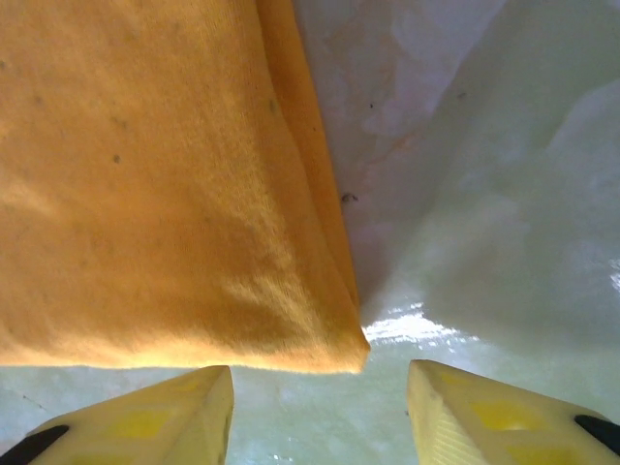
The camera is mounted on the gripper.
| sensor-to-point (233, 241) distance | 99 mm |
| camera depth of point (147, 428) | 67 mm |
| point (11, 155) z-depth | 126 mm |
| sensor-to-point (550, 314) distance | 93 mm |
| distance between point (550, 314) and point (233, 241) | 82 mm |
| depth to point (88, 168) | 117 mm |
